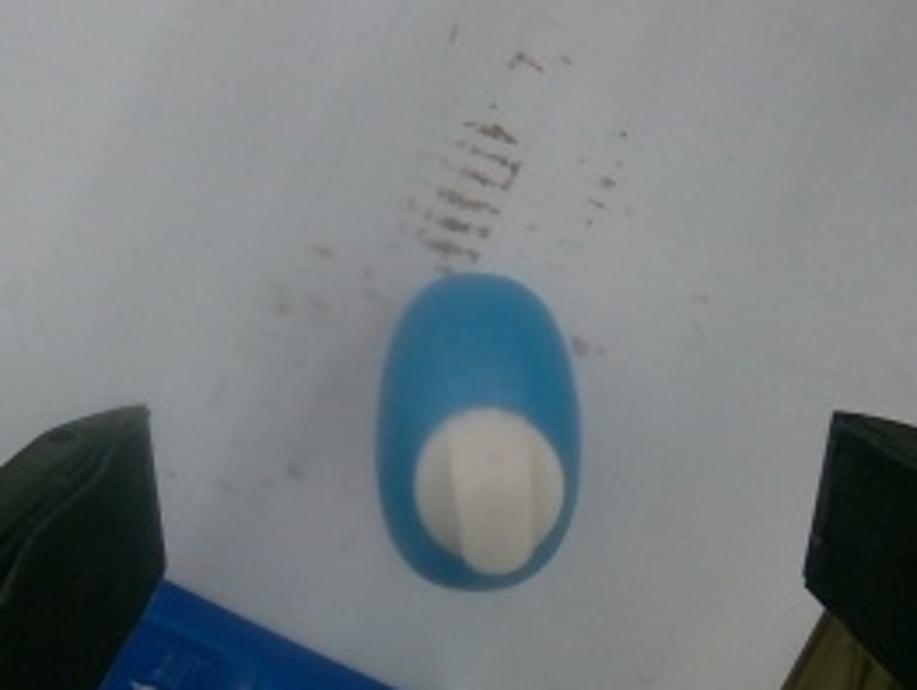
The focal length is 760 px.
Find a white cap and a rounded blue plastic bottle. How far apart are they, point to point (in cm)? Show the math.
White cap: pixel (491, 481), depth ≈ 15.9 cm
Rounded blue plastic bottle: pixel (481, 432), depth ≈ 16.6 cm
Gap in the image plane ≈ 1.0 cm
Depth gap = 16.6 - 15.9 = 0.7 cm
Distance = √(gap in the image plane² + depth gap²) = √(1.0² + 0.7²) = 1.2 cm
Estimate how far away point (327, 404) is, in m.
0.354
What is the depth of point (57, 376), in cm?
35.5
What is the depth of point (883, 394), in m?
0.352
